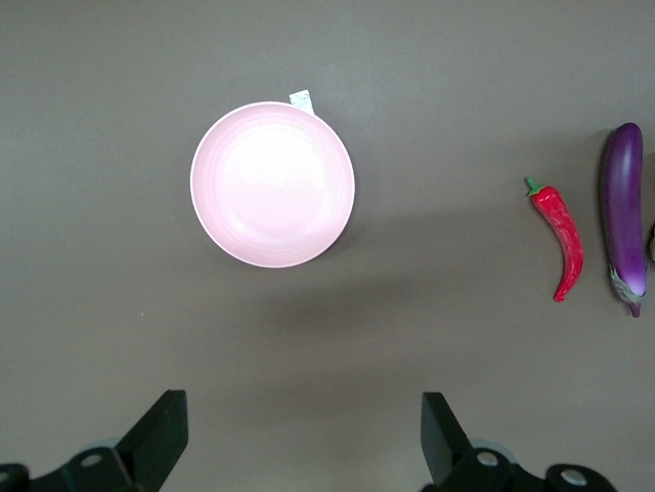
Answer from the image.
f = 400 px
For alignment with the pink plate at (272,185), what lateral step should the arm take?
left 62 mm

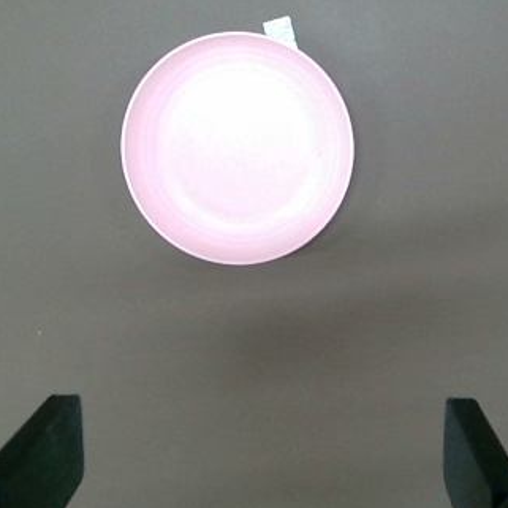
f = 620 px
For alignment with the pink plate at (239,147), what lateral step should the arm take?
left 47 mm

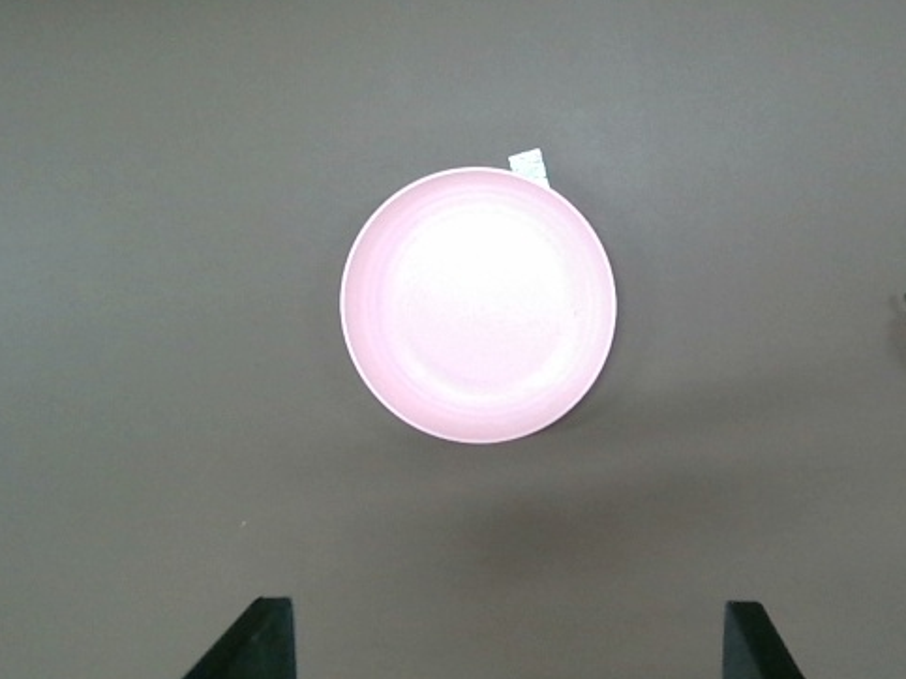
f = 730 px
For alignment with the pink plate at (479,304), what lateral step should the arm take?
left 48 mm

